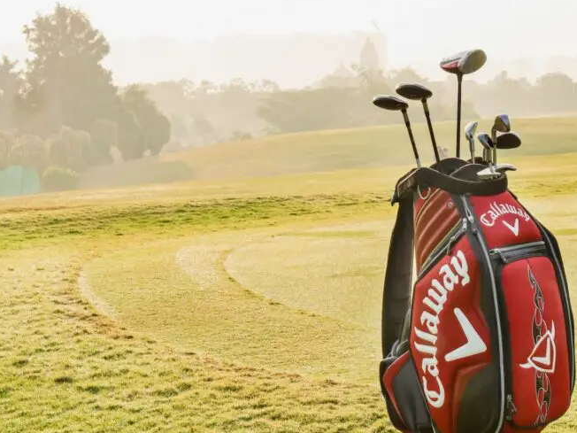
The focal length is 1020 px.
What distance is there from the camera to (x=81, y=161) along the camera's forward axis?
80.9 m

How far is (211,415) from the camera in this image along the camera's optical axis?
18.5ft

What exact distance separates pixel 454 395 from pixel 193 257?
380 inches

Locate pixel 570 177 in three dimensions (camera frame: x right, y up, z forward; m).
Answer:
(8.22, 1.14, 29.40)

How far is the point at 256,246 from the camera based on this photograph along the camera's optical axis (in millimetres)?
14464

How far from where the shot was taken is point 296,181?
36.2 m

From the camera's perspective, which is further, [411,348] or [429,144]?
[429,144]

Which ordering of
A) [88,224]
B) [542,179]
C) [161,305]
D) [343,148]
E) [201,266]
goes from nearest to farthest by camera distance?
[161,305]
[201,266]
[88,224]
[542,179]
[343,148]

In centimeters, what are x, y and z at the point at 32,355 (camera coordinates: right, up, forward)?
(-189, -103, 764)

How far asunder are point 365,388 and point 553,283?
2208 mm

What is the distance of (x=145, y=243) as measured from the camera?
689 inches

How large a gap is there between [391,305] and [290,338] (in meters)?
3.19

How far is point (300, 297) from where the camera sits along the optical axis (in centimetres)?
941

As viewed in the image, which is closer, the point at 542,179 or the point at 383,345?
the point at 383,345

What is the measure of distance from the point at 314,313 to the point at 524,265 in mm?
4795

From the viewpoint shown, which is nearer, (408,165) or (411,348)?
(411,348)

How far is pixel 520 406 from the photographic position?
376 centimetres

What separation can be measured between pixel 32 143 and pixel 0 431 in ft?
255

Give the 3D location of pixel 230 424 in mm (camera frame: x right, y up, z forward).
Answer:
(-309, -1108, 5437)

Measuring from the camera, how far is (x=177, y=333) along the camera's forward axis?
321 inches

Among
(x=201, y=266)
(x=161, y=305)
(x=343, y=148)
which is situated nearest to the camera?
(x=161, y=305)

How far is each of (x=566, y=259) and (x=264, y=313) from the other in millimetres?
3676

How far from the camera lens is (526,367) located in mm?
3740
